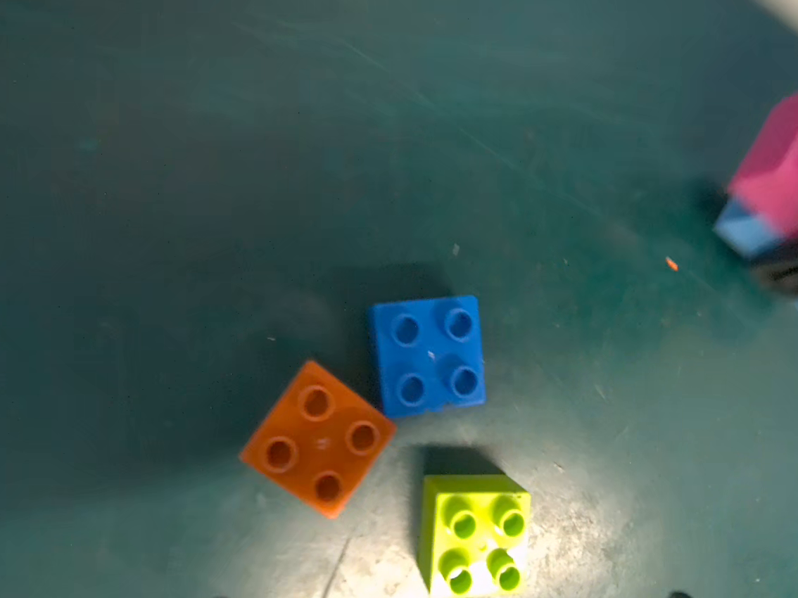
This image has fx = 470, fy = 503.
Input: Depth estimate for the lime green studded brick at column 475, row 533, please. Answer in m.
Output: 0.141 m
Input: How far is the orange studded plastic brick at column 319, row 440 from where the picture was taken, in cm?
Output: 13.0 cm
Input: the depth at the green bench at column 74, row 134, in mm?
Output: 128 mm
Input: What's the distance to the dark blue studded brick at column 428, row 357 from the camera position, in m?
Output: 0.138 m
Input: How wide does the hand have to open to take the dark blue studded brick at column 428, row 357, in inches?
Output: 1.2 in
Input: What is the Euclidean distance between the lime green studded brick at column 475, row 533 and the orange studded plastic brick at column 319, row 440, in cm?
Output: 5.3 cm
